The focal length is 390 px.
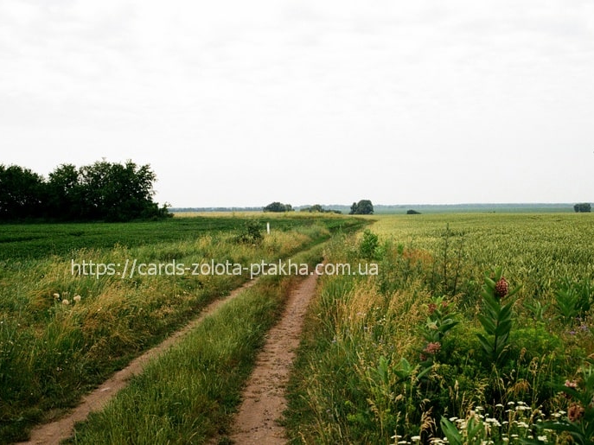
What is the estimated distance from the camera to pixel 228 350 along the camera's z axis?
717 centimetres

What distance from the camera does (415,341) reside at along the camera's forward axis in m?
5.58

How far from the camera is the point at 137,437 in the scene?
14.4ft

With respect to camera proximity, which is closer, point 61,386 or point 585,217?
point 61,386

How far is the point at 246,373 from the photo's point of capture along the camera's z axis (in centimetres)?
682

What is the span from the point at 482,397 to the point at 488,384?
245 millimetres

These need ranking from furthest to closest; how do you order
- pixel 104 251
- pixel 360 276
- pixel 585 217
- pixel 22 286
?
pixel 585 217 > pixel 104 251 > pixel 360 276 > pixel 22 286

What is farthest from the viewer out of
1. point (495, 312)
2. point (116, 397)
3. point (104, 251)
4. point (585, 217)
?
point (585, 217)

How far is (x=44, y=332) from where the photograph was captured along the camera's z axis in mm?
7252

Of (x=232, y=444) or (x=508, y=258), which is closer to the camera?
(x=232, y=444)

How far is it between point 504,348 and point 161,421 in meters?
4.20

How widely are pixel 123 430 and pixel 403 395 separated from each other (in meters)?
3.22

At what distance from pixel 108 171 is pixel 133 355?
255ft

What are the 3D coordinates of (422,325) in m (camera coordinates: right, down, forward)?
(1.82, 1.50, 5.68)

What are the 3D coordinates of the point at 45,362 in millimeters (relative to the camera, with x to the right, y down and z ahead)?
(-4225, 2355, 6513)

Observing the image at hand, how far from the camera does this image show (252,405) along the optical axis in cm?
573

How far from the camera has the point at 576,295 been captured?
21.7 ft

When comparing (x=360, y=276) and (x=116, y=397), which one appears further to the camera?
(x=360, y=276)

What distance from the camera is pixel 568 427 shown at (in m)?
2.70

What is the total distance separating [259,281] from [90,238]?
24571 mm

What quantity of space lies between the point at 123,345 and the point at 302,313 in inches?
183

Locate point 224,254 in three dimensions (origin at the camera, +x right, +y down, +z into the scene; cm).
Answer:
(-332, 147, 1780)

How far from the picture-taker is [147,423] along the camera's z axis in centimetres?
458
